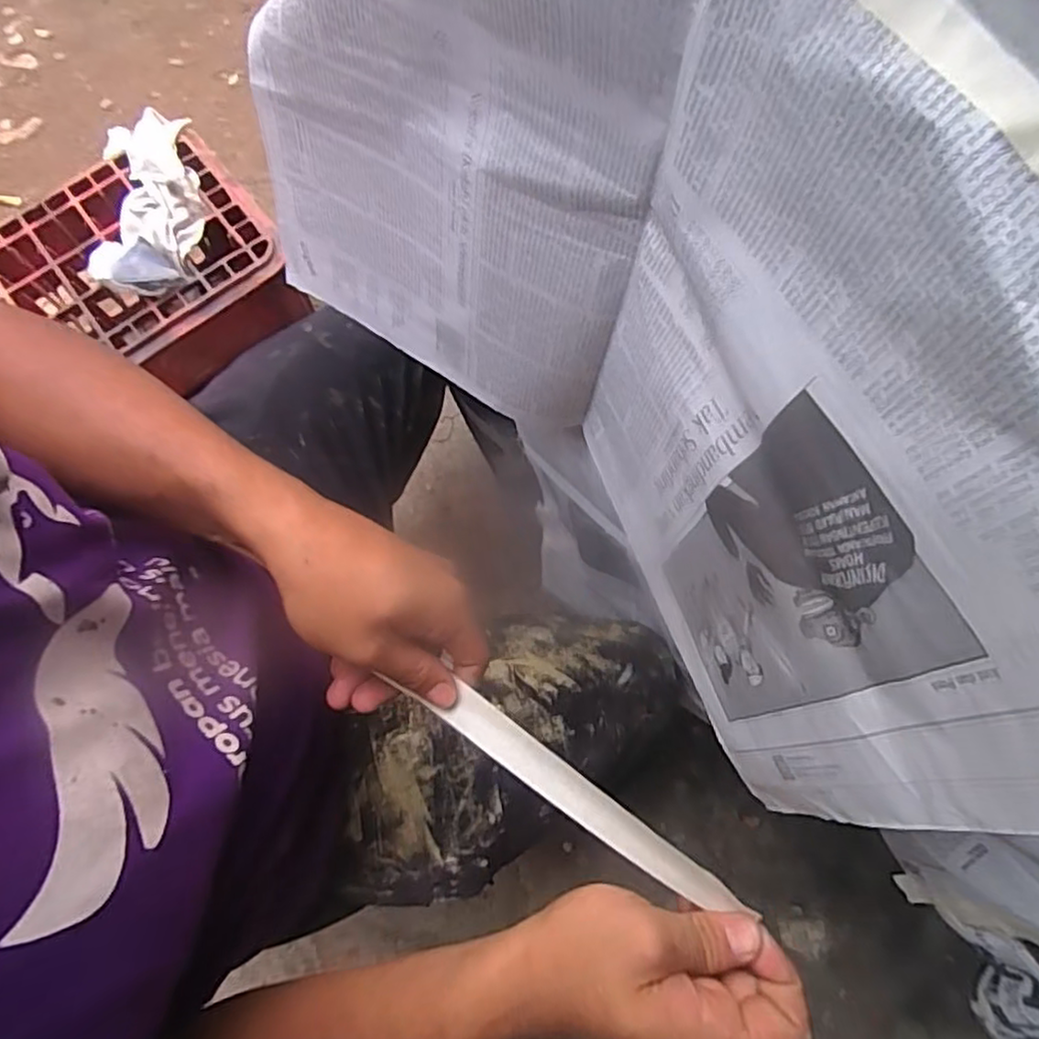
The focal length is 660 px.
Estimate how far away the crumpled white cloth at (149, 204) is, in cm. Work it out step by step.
Endpoints: (152, 107), (124, 293)
Actual span ~ 22.6 cm
Span in the image = sqrt((152 - 124)**2 + (293 - 107)**2) = 188 px
Distance from the camera = focal length * actual span / span in the image = 660 * 22.6 / 188 = 79.3 cm
